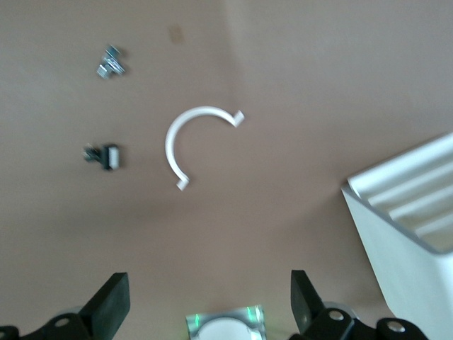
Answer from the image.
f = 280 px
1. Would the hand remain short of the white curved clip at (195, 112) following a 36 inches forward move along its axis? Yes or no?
No
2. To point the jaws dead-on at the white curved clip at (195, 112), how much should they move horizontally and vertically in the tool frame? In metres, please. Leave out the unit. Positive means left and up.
+0.056, +0.147
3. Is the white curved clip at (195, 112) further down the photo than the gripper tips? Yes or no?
No
